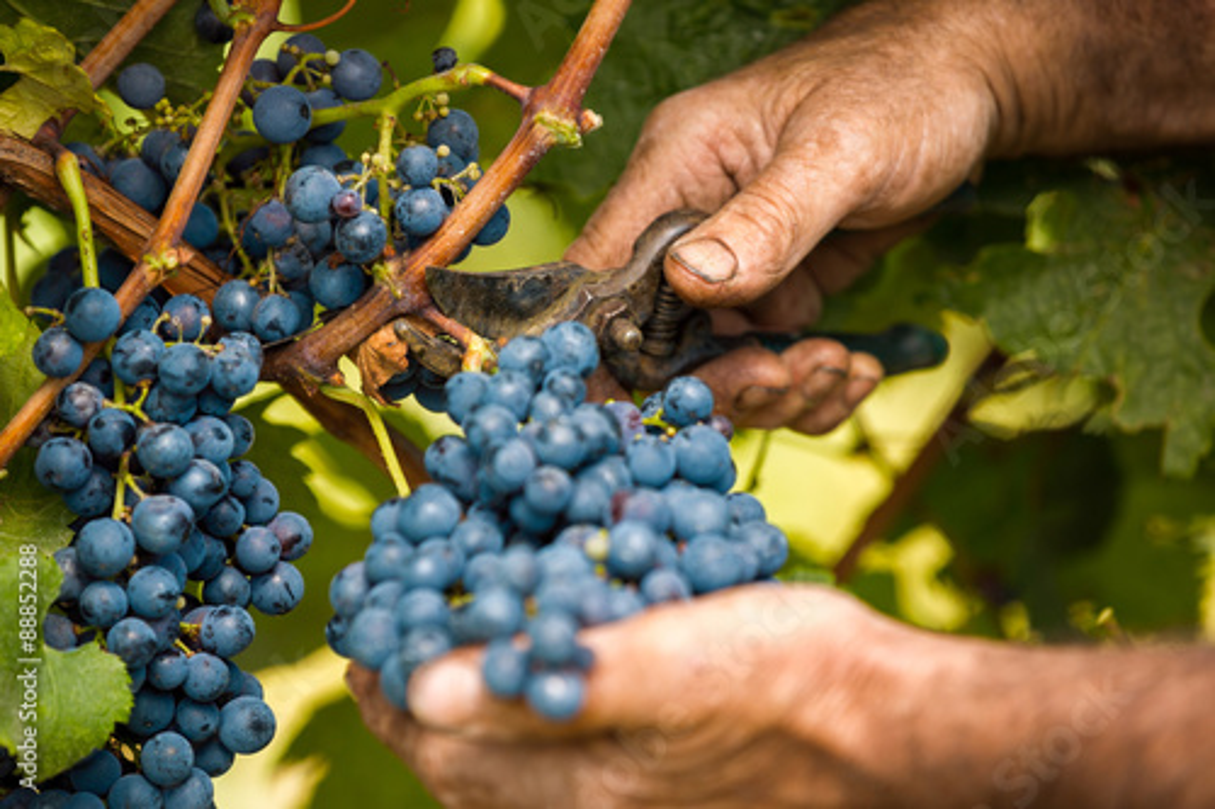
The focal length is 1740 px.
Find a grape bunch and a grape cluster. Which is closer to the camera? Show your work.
Grape bunch: at (550, 528), depth: about 46.2 cm
Grape cluster: at (168, 552), depth: about 51.6 cm
Comparison: 46.2 < 51.6
Answer: grape bunch
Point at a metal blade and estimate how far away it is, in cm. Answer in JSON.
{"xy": [506, 297], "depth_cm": 56.7}
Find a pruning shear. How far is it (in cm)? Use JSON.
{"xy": [625, 314], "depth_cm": 58.4}
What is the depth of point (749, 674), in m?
0.427
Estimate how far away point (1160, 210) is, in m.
0.783
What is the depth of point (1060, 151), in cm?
78.2
